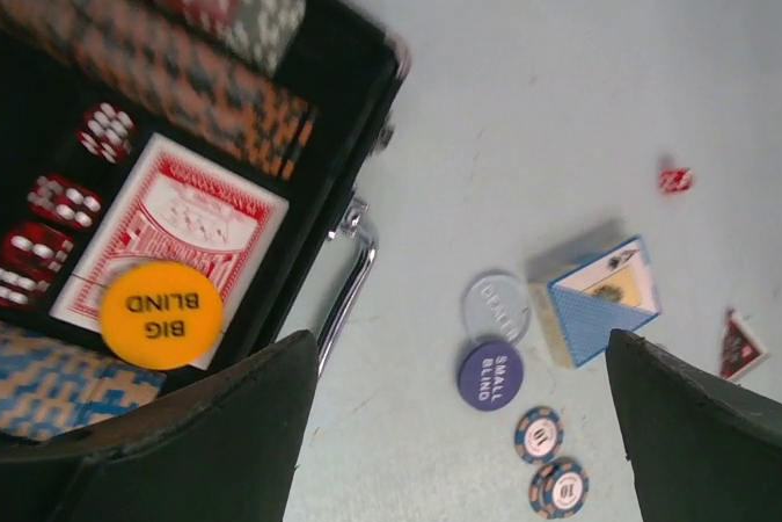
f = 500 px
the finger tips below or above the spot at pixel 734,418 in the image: above
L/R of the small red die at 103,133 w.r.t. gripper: left
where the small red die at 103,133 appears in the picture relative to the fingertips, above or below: above
